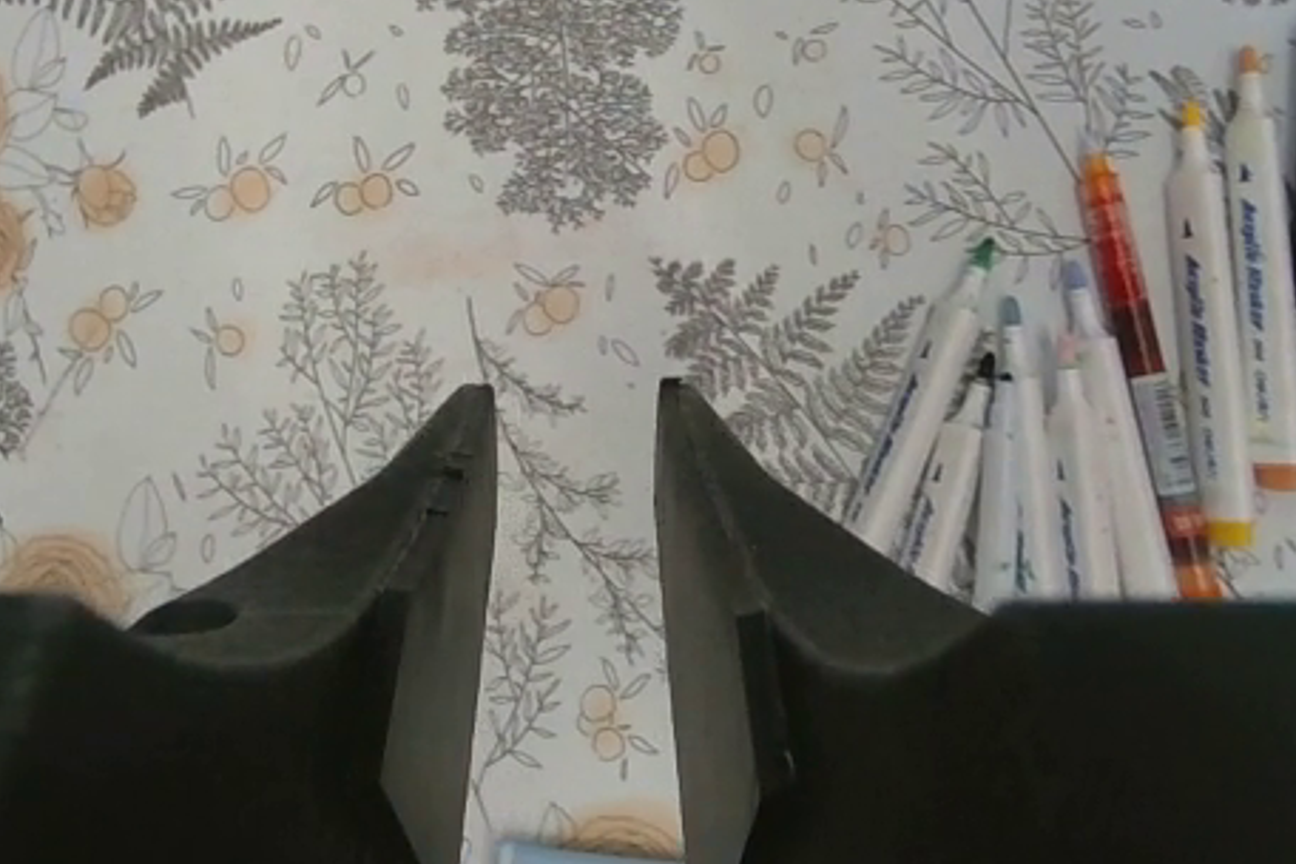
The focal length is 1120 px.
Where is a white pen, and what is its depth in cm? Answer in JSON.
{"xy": [1251, 149], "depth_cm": 28.0}
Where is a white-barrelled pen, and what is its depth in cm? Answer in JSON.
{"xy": [947, 484], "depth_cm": 28.4}
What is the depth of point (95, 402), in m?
0.31
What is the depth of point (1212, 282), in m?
0.28
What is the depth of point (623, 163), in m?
0.30
